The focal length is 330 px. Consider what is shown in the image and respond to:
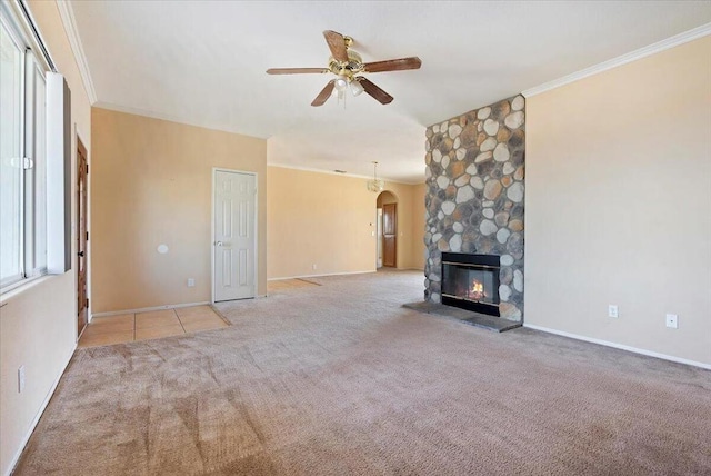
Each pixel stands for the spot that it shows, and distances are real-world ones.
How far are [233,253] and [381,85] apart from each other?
3305mm

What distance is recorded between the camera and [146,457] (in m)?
1.57

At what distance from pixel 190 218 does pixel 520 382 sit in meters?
4.55

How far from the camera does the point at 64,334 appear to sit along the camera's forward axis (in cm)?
263

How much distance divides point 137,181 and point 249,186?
1503mm

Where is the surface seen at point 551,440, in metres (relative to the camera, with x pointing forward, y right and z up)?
(1.70, 1.01, -1.05)

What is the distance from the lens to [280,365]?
269 centimetres

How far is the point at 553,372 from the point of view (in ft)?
8.46

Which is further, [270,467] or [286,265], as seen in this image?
[286,265]

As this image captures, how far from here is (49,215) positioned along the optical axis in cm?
207

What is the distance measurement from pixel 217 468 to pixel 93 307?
3.76 meters

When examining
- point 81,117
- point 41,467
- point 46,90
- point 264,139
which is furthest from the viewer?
point 264,139

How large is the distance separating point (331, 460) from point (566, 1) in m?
3.21

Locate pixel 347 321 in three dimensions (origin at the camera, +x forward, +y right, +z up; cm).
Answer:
(405, -10, -103)

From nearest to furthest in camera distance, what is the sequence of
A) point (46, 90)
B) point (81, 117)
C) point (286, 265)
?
1. point (46, 90)
2. point (81, 117)
3. point (286, 265)

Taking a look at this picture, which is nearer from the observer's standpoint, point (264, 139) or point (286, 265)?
point (264, 139)

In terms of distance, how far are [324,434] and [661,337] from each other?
303 cm

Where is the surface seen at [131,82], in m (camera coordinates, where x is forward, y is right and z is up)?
(3.56, -2.42, 1.67)

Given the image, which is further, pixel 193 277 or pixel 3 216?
pixel 193 277

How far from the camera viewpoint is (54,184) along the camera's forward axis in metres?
2.08

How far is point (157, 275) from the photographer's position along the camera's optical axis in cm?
456

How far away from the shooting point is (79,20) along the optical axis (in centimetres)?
253

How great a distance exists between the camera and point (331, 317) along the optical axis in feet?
14.0
